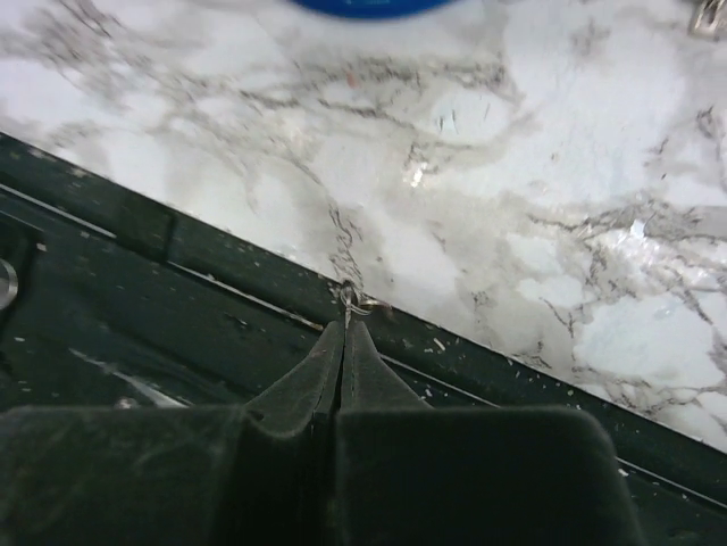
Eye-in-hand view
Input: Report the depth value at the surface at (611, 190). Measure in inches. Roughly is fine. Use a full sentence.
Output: The range from the camera to the surface at (611, 190) is 7 inches.
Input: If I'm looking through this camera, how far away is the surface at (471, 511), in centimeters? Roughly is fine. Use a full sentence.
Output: The depth of the surface at (471, 511) is 3 centimeters.
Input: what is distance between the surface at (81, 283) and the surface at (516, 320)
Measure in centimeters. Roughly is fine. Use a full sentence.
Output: In the real scene, the surface at (81, 283) and the surface at (516, 320) are separated by 22 centimeters, point to point.
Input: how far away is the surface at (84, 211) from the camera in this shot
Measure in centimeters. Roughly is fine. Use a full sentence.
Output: From the lens, the surface at (84, 211) is about 25 centimeters away.
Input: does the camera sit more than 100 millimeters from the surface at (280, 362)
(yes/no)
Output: yes
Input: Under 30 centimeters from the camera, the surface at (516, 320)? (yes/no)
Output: yes
